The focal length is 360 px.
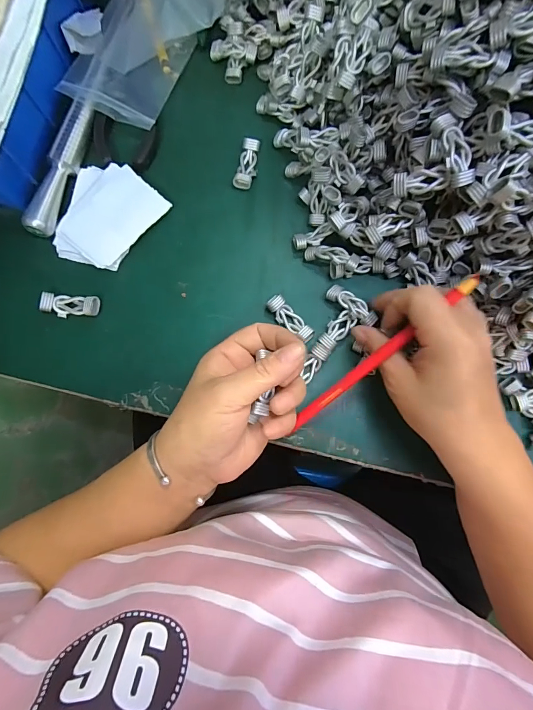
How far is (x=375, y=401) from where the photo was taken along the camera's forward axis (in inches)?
11.51

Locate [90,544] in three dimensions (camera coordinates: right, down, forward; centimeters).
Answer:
(-10.7, 11.5, 21.7)

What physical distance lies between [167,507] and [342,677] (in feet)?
0.427

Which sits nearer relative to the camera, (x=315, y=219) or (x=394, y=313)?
(x=394, y=313)

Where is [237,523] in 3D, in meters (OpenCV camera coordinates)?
(-0.021, 0.120, 0.255)

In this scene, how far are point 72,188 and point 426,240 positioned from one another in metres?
0.292

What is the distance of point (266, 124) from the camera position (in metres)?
0.322

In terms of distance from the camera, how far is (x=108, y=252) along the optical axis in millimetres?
291

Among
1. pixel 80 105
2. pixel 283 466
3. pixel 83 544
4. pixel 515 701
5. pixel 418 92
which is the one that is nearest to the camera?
pixel 515 701

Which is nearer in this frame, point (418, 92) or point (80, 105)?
point (418, 92)

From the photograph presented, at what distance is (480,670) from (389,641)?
4.2cm

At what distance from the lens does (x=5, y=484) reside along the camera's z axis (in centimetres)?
99.5

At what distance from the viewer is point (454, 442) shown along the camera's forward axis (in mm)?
227

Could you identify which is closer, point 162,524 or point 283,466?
point 162,524

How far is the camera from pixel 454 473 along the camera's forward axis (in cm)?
23.9

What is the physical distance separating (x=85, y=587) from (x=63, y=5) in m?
0.428

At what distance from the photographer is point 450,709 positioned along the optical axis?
0.168m

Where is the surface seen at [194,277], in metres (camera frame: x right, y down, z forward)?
(-0.061, -0.065, 0.303)

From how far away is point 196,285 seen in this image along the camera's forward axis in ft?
0.991

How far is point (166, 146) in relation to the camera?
31.4cm

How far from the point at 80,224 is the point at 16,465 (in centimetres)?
97.9

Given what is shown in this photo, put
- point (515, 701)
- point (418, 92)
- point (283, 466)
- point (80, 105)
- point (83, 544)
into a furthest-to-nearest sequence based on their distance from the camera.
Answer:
point (283, 466) → point (80, 105) → point (418, 92) → point (83, 544) → point (515, 701)

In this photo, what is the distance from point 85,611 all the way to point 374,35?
396 millimetres
